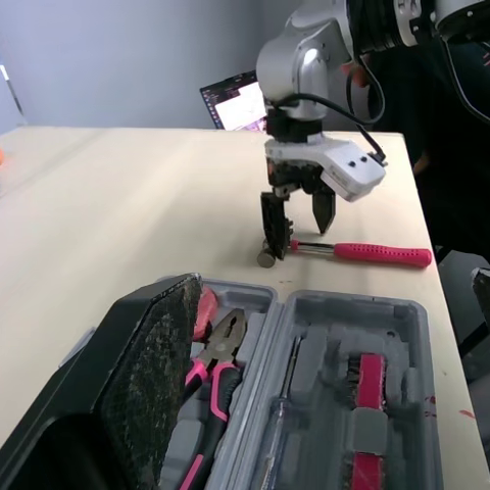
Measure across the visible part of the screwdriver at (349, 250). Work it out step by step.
True span: about 14.4 cm
Edge pixels: (291, 245), (431, 259)
Span in the image = sqrt((431 - 291)^2 + (259 - 245)^2) = 141 px
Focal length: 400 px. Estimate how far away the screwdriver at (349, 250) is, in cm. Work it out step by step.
Distance from the camera = focal length * true span / span in the image = 400 * 14.4 / 141 = 40.9 cm
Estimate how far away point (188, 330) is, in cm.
9.3
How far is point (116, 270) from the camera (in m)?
0.411
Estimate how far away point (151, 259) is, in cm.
42.3
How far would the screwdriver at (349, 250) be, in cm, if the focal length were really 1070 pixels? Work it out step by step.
Distance from the camera = focal length * true span / span in the image = 1070 * 14.4 / 141 = 109.3 cm
